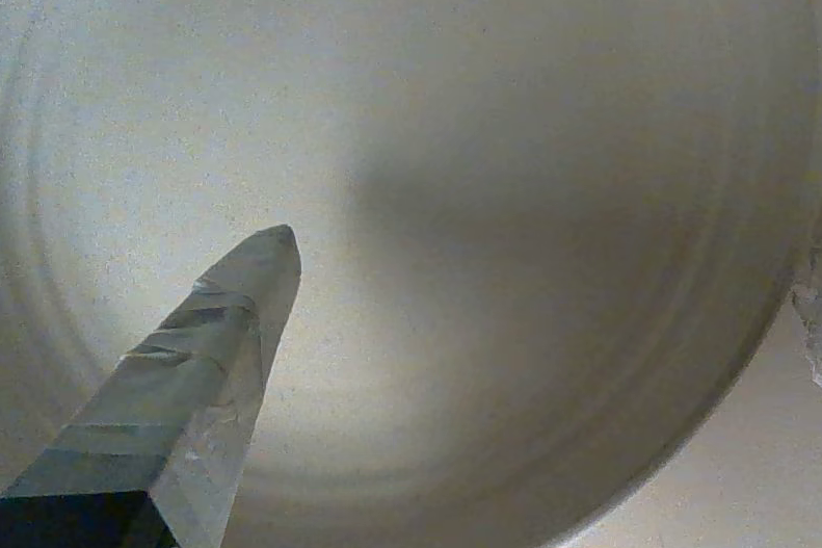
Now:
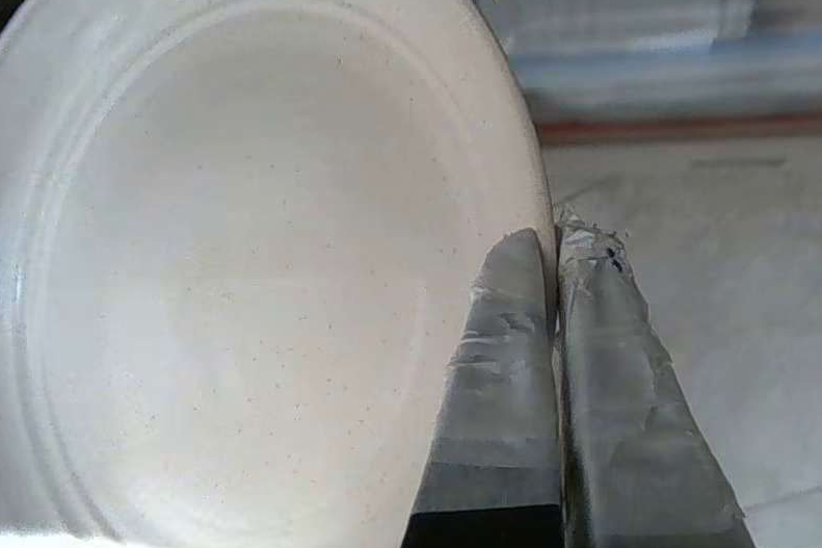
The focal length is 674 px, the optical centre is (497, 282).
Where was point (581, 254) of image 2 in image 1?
moved
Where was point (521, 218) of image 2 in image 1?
moved
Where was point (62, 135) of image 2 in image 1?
out of view
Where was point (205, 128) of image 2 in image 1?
out of view
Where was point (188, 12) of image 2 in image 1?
out of view
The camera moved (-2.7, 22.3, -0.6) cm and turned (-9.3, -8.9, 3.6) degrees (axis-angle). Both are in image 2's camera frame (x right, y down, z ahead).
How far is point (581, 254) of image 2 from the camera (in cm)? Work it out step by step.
Match in image 1: it moved, so can't triangulate
Depth by eye ≈ 12.1 cm
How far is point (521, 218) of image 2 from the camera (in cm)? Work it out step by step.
Match in image 1: it moved, so can't triangulate
Depth by eye ≈ 14.0 cm
